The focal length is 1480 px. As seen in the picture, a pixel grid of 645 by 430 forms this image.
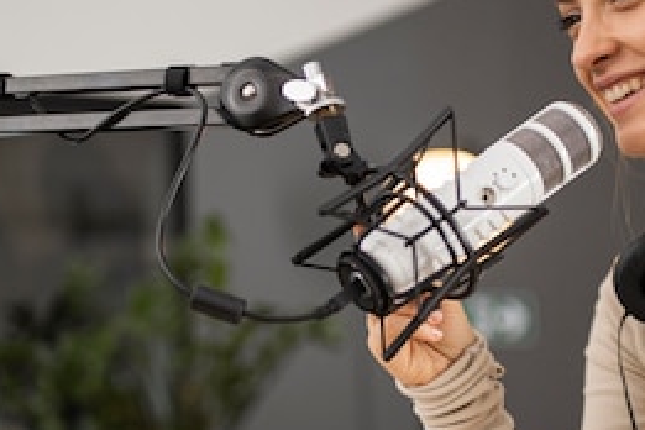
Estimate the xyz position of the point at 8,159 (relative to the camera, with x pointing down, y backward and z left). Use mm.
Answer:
(-136, -3722, 775)

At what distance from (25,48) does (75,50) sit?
128 mm

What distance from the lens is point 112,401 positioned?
3.19m

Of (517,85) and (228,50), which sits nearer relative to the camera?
(517,85)

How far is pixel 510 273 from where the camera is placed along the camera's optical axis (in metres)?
2.89

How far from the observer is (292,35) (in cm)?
420

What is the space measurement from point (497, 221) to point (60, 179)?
9.43ft

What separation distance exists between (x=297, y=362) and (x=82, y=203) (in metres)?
0.71

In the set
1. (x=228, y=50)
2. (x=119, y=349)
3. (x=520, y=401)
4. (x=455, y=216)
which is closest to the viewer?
(x=455, y=216)

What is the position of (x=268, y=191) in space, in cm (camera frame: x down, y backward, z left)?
(-6, -359, 13)

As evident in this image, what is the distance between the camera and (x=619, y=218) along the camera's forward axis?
110 inches

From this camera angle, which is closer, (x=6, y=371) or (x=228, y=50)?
(x=6, y=371)

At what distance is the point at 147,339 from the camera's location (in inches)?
134

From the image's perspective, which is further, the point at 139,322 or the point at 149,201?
the point at 149,201

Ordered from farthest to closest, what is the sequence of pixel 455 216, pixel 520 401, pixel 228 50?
pixel 228 50
pixel 520 401
pixel 455 216

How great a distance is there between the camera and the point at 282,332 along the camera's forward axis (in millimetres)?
3160

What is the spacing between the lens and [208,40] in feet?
13.6

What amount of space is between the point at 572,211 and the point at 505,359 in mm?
321

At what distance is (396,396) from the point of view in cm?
307

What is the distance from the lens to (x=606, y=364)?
4.79 feet

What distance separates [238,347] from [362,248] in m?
2.26

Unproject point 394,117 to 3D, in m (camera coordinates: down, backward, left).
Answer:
(-0.21, -3.17, -0.15)

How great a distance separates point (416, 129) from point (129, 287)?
3.32 feet
